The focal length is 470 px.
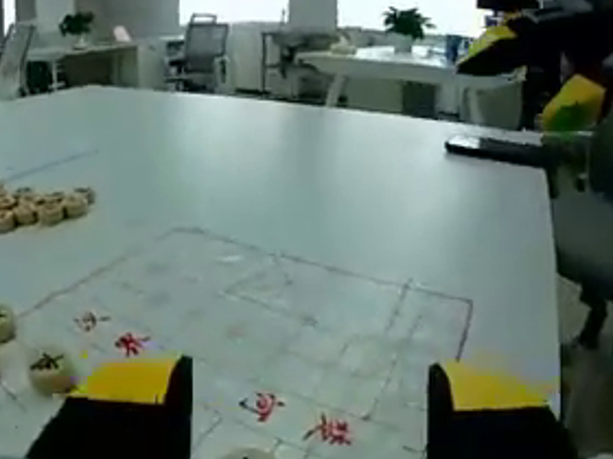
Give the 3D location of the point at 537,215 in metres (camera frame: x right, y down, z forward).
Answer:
(0.237, -0.008, 0.437)

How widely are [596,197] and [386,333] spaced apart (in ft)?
3.68

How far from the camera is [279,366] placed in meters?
0.24

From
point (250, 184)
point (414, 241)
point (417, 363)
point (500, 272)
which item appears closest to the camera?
point (417, 363)

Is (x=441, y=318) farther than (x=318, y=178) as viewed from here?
No

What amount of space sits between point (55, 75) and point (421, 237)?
167.87 inches

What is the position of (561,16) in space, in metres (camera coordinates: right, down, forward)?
(0.178, -0.139, 0.260)

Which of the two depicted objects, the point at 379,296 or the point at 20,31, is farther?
the point at 20,31

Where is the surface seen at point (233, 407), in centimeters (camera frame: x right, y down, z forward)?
(-3.5, 8.8, 21.4)

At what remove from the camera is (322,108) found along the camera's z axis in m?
0.89

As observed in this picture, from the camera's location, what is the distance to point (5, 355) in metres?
0.22

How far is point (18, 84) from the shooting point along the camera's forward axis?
2.02 metres

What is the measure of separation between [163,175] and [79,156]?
155mm

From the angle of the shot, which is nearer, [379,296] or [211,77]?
[379,296]

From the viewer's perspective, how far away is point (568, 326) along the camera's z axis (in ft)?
4.15

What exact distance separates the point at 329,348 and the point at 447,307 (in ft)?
0.30

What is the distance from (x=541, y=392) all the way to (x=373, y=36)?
462.1 centimetres

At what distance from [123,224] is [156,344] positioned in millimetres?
175

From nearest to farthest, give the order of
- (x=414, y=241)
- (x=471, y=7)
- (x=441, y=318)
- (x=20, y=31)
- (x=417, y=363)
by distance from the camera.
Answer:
(x=417, y=363) → (x=441, y=318) → (x=414, y=241) → (x=20, y=31) → (x=471, y=7)

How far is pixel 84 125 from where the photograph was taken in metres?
0.73

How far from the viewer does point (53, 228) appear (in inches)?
14.66

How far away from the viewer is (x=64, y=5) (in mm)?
5179

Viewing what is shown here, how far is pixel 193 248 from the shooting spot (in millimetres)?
361
